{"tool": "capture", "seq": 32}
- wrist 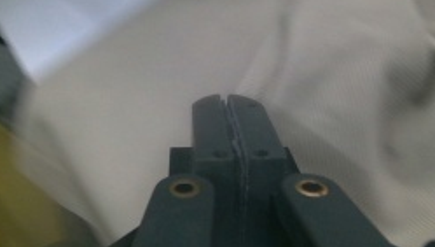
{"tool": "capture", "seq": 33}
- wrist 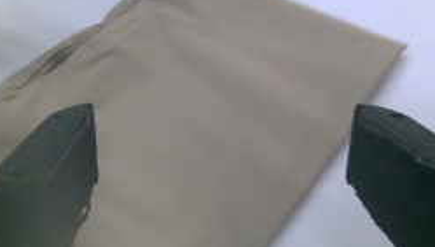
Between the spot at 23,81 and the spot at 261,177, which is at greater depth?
spot at 23,81
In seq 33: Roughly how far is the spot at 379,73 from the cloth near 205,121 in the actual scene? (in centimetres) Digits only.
10.6
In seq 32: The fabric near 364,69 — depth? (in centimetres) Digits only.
10.8
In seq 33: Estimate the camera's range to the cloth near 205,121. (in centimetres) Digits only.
21.5
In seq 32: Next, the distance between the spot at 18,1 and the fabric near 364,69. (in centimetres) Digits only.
16.6
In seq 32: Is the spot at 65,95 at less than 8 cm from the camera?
no
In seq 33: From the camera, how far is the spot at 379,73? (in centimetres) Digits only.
22.7
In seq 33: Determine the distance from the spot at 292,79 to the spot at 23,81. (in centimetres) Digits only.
18.0
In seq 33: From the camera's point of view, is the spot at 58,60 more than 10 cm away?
yes
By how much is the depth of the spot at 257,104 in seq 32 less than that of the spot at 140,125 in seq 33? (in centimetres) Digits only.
11.9
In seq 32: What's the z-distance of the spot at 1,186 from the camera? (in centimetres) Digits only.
23.9
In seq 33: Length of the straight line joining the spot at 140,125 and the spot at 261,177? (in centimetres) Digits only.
7.5
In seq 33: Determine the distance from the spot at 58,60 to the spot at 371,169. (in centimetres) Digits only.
23.5
